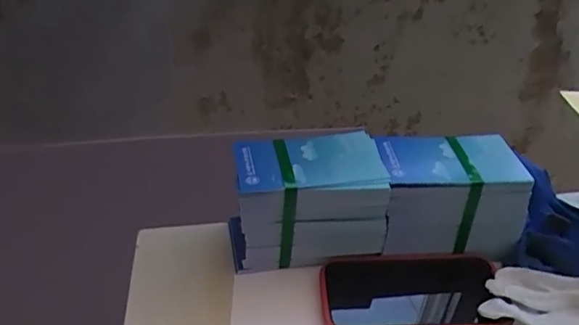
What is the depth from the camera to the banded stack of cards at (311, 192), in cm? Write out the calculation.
Opposite edges: (237, 196), (390, 196)
Physical size parallel to the image plane ≈ 15.0 cm
Apparent size = 390 − 237 = 153 px
Focal length ≈ 500 px
Depth = focal length × physical size / apparent size = 500 × 15.0 / 153 = 49.0 cm
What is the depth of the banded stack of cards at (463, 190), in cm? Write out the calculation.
Opposite edges: (390, 197), (530, 197)
Physical size parallel to the image plane ≈ 14.2 cm
Apparent size = 530 − 390 = 140 px
Depth = focal length × physical size / apparent size = 500 × 14.2 / 140 = 50.7 cm
